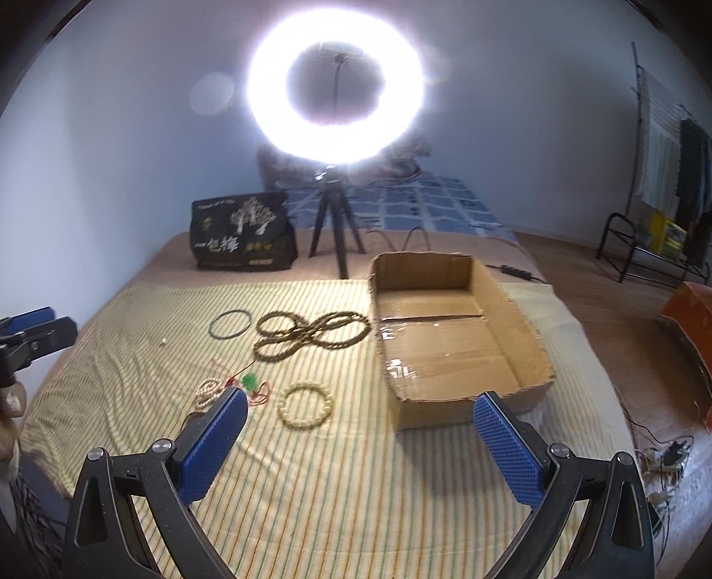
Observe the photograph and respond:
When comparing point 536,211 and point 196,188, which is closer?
point 196,188

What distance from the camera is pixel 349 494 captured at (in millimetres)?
199

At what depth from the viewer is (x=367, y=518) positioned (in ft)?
0.59

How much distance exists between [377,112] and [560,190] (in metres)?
1.78

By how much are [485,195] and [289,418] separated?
5.898 ft

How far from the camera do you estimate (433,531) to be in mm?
166

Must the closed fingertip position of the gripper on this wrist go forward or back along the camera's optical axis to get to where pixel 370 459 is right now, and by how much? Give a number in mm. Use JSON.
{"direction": "forward", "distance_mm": 97}

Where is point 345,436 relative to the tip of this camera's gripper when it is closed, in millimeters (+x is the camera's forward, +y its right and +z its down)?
(119, -14, 88)

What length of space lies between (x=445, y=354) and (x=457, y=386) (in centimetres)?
5.3

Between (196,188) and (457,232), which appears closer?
(457,232)

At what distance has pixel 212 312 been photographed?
1.355ft

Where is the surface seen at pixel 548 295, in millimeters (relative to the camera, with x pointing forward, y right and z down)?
(422, 356, -26)

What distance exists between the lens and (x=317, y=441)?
24.4 cm

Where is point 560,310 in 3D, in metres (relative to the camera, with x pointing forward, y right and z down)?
(0.385, 0.356, 0.002)

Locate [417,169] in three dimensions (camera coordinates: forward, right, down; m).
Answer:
(1.105, 0.268, -0.634)

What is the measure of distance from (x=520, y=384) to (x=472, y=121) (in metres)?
1.68

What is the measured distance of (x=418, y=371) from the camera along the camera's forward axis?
302 mm

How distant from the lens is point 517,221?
160.4 cm

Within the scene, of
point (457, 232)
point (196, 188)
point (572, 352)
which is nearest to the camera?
point (572, 352)

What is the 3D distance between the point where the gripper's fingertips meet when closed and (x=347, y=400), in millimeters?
164

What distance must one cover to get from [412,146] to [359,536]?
125.6 cm

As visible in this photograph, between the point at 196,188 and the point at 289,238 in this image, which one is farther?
the point at 196,188

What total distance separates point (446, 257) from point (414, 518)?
0.36 metres

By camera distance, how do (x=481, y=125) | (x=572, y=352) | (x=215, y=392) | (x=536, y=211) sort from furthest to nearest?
(x=536, y=211) > (x=481, y=125) > (x=572, y=352) > (x=215, y=392)

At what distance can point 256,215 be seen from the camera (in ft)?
1.60

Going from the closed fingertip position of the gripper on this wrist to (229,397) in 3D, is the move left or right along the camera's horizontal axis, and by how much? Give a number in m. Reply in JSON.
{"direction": "left", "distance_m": 0.049}

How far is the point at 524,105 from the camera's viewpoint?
1111mm
